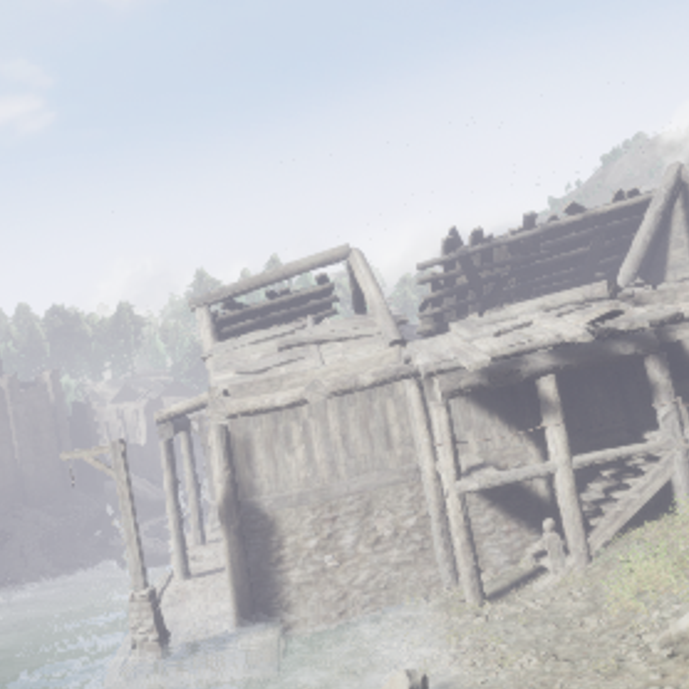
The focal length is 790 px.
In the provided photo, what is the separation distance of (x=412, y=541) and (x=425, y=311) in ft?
31.2

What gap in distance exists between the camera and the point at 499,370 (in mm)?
17723

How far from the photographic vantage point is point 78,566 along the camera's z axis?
35252 millimetres

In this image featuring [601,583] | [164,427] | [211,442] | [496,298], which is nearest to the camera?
[601,583]

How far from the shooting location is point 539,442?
64.9 ft

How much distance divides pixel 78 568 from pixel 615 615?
89.0ft

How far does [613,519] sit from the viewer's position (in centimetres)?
1767

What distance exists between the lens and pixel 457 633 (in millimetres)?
15672

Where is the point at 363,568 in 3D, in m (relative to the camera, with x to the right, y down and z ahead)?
(0.40, 5.63, 19.49)

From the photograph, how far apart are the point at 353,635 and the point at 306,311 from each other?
11329 mm

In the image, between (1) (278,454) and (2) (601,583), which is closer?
(2) (601,583)

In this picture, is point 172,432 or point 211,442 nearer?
point 211,442

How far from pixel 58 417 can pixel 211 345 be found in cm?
3616

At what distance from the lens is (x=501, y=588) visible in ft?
60.1

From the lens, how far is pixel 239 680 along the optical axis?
16.4 m

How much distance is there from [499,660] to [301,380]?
8486 mm

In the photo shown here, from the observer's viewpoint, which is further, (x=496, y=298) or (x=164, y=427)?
(x=496, y=298)

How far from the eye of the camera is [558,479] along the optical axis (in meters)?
17.7

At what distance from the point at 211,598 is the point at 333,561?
4.42m

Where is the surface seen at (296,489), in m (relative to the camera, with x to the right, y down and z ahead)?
(-1.26, 3.68, 19.51)

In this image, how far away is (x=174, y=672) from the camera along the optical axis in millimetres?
16472

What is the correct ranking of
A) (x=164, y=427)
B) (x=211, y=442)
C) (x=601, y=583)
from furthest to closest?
(x=164, y=427), (x=211, y=442), (x=601, y=583)

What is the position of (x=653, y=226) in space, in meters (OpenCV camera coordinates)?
(8.02, -2.93, 23.74)
